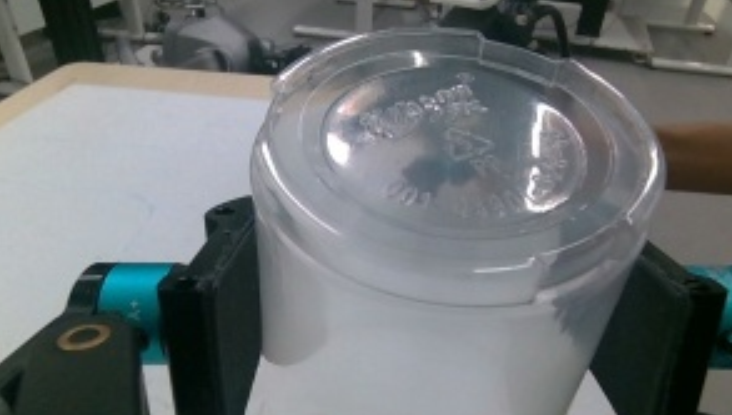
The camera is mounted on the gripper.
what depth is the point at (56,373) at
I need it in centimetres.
6.0
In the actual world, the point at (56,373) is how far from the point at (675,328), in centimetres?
8.1
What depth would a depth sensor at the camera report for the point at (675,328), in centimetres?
7.7
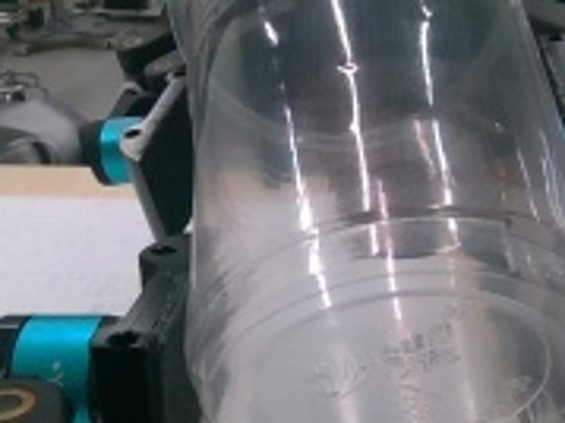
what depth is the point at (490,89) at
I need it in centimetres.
9.2
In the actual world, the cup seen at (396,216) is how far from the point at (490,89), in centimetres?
2.5
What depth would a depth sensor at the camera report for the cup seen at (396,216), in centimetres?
8.0
